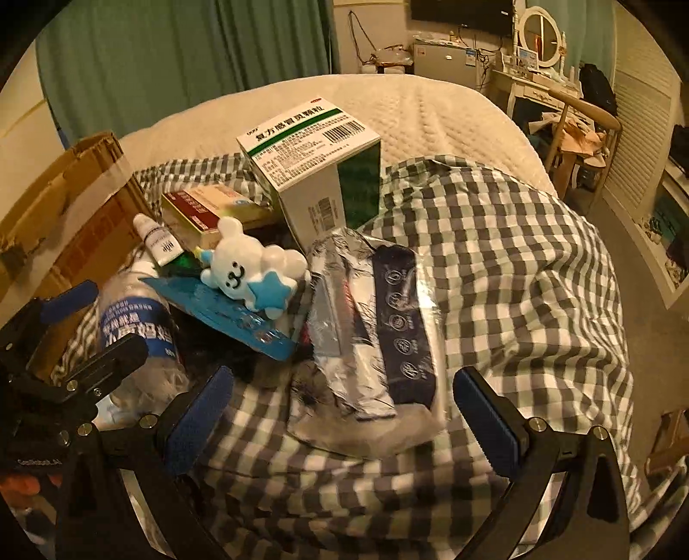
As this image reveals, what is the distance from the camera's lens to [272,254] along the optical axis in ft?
0.537

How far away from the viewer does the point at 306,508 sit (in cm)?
10.0

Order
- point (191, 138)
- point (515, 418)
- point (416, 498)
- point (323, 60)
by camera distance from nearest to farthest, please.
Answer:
point (515, 418)
point (416, 498)
point (191, 138)
point (323, 60)

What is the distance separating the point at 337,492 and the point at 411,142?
0.994ft

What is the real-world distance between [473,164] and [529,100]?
65.54 inches

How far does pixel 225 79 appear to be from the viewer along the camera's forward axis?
1.500 meters

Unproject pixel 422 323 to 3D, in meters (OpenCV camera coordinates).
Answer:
(0.044, 0.019, 0.144)

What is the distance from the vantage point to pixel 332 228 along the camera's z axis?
0.647 feet

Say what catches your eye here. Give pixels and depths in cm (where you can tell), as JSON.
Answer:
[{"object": "clear plastic packet", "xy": [370, 332]}, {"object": "checked cloth", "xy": [517, 267], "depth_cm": 15.0}, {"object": "blue blister card", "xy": [233, 315], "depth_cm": 14.5}, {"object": "dressing table", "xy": [543, 86]}]

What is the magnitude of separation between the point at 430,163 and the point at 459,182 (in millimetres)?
35

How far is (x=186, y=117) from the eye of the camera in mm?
348

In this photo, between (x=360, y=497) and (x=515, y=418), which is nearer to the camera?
(x=515, y=418)

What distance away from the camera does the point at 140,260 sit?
0.198 m

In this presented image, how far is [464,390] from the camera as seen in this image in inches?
3.68

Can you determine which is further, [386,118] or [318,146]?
[386,118]

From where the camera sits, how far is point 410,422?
10.4cm

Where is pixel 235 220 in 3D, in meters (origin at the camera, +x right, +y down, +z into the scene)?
(-0.073, -0.046, 0.163)

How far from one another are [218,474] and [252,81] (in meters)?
2.498
